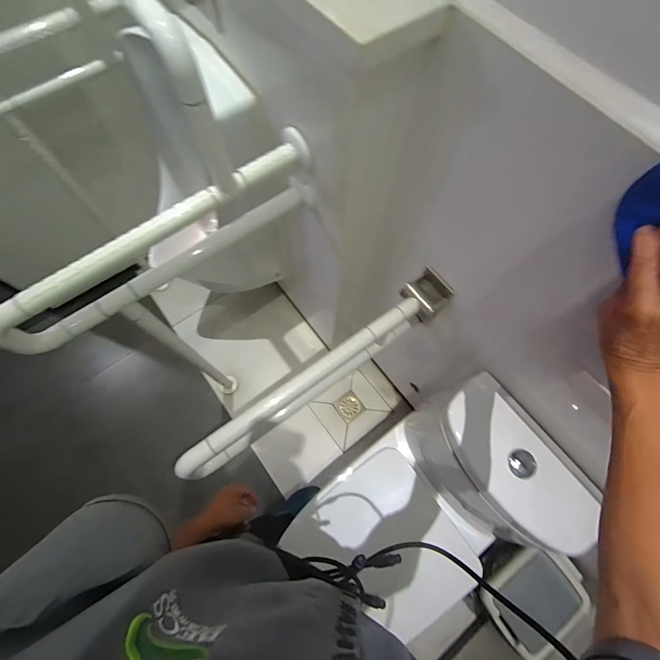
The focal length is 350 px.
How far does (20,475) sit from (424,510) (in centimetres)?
163.1

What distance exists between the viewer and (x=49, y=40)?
2.471 feet

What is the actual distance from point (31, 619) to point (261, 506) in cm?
119.9

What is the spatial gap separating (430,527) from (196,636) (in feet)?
2.565

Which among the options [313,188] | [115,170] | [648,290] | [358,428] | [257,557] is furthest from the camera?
[358,428]

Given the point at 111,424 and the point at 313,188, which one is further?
the point at 111,424

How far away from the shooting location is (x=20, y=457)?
1.468 meters

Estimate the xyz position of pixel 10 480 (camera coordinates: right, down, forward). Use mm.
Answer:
(-1322, 624, 1440)

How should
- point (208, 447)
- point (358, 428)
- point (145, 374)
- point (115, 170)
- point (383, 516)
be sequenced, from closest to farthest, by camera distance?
point (208, 447) → point (383, 516) → point (115, 170) → point (358, 428) → point (145, 374)

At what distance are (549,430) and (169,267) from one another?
0.821 m

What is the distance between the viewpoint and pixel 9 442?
58.03 inches

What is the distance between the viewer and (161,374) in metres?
1.514

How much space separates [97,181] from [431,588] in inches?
57.37

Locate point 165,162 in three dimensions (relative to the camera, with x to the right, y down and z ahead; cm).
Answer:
(-46.8, -47.6, 99.1)

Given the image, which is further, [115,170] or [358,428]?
[358,428]

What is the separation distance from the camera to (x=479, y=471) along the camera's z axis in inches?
27.26

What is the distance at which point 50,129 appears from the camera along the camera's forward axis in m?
0.894

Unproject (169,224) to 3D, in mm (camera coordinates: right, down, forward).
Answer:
(-263, -173, 570)

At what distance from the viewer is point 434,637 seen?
1124 millimetres

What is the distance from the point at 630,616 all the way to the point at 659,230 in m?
0.320

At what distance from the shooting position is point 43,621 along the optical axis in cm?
20.8

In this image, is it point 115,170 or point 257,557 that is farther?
point 115,170

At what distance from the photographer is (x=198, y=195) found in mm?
575
